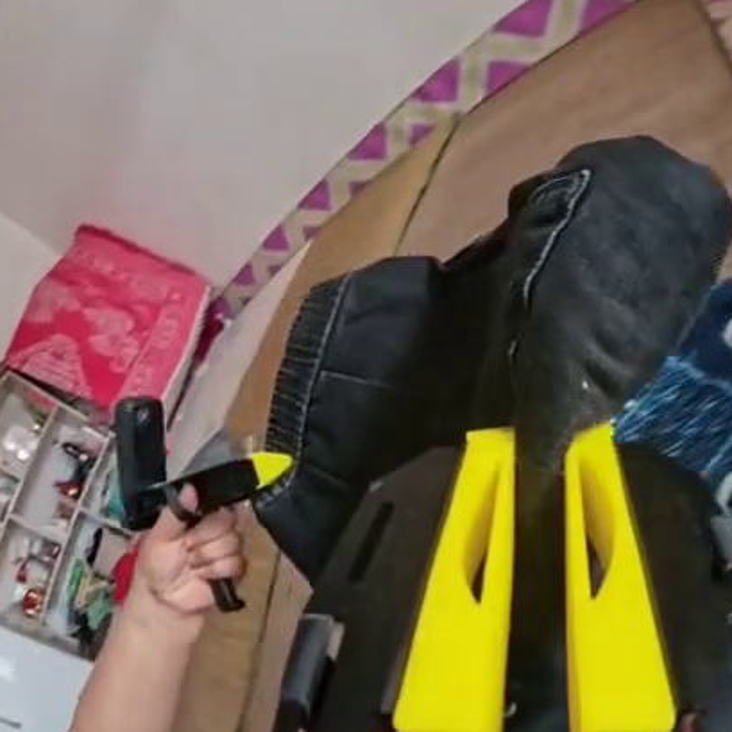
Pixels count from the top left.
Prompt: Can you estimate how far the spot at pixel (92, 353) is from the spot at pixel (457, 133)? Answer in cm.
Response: ~251.1 cm.

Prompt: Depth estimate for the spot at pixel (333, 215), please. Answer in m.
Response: ~2.566 m.

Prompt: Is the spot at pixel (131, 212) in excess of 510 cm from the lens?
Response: Nope.

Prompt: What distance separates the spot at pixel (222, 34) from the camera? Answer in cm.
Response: ~201.0 cm.

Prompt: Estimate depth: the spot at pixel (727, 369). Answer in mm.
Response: ~325 mm.

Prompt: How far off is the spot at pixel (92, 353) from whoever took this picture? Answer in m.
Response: ~3.086 m.

